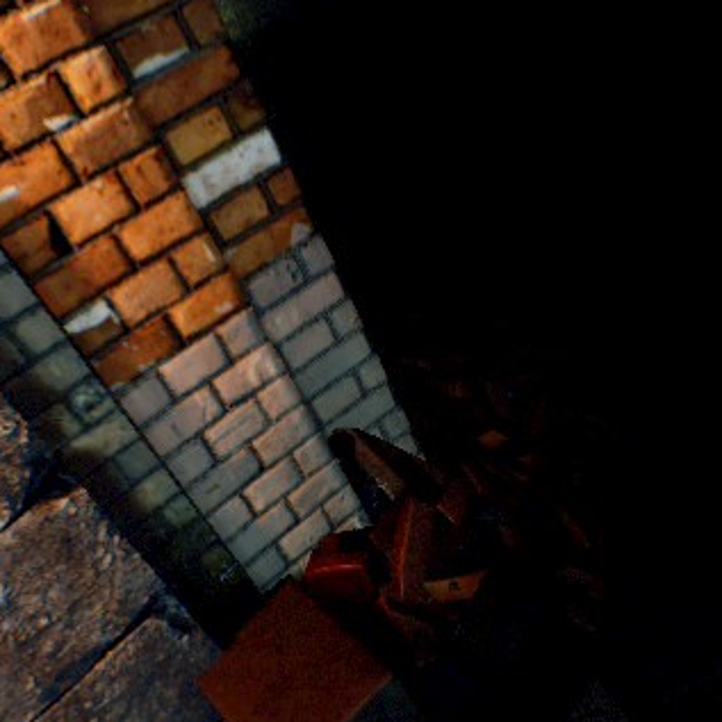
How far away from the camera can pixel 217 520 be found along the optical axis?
175cm

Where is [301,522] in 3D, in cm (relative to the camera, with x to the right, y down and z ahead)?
(-15, 44, 188)

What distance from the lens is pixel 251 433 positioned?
5.75 ft

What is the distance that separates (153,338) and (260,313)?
353mm

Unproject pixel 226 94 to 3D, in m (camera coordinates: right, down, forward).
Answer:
(-0.29, -0.57, 1.72)

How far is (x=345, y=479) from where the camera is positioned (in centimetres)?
193

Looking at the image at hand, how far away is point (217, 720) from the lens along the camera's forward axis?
5.76 ft

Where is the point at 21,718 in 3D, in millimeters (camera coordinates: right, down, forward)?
(-710, 755, 1462)

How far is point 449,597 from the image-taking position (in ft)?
6.76

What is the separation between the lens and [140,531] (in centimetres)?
177

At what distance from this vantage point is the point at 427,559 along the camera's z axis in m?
2.07

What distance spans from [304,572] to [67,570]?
646 mm

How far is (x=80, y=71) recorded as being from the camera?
143 cm

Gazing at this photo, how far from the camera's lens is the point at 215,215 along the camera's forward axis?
1.77 metres

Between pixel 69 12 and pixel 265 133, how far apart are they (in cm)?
49

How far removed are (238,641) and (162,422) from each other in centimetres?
59
